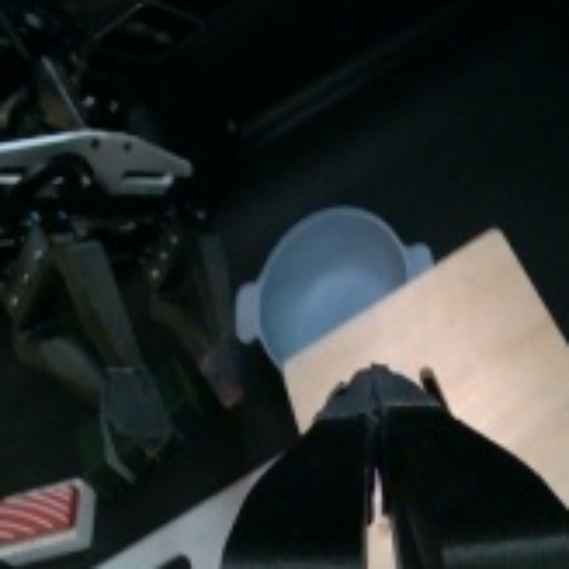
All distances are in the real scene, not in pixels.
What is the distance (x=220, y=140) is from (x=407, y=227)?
0.695 feet

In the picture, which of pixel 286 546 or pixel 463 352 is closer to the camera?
pixel 286 546

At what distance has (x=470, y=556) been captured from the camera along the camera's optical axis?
0.226 feet

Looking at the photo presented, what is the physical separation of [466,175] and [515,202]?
0.052 m

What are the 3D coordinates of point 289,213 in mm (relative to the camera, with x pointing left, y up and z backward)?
(-7, 53, -553)

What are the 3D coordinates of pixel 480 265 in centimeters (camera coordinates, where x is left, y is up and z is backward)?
(-12.5, 0.9, -33.6)

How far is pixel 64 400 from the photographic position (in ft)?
1.747

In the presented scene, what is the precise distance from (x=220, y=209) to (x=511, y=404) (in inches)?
14.43

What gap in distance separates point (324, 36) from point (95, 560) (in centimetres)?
47.8

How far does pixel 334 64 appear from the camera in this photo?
24.46 inches

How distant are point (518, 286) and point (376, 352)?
92 mm

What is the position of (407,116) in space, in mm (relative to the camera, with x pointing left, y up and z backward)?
(-129, 131, -563)

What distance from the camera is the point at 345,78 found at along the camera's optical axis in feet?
1.951

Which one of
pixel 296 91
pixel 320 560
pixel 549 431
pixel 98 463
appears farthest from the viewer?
pixel 296 91

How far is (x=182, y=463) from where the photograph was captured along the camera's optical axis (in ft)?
1.529

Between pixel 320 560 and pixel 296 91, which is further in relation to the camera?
pixel 296 91

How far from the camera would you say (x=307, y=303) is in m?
0.484

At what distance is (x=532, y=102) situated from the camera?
0.520 m

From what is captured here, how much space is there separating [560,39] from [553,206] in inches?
6.59

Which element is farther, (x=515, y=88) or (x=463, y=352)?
(x=515, y=88)

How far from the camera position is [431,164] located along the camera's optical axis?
526 mm

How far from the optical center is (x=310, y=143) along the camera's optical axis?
0.589 metres

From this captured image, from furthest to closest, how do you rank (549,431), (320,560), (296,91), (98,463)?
(296,91), (98,463), (549,431), (320,560)
